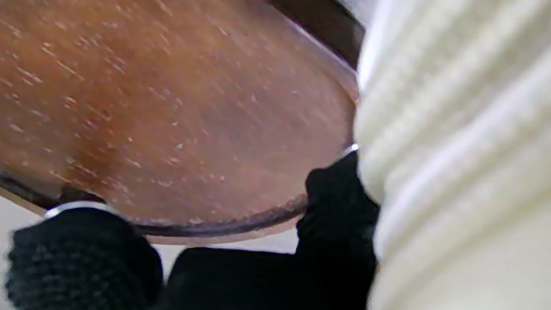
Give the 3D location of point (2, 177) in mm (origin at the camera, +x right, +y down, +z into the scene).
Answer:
(-82, 7, 169)

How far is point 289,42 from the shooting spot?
0.410ft

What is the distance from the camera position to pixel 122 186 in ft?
0.573

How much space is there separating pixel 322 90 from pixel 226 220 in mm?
75

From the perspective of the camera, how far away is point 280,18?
119 mm

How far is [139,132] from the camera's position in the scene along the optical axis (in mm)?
152

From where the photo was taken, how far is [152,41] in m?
0.125

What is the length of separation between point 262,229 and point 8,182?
8.3cm

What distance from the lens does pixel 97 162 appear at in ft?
0.538

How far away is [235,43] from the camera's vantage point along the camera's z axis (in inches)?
4.94

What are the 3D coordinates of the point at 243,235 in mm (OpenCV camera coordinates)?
(-11, 30, 201)

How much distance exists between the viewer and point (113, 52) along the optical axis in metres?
0.128

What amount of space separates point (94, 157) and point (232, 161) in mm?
39

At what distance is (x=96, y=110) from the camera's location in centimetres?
14.5

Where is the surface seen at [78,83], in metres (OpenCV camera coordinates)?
(-0.047, -0.017, 0.136)
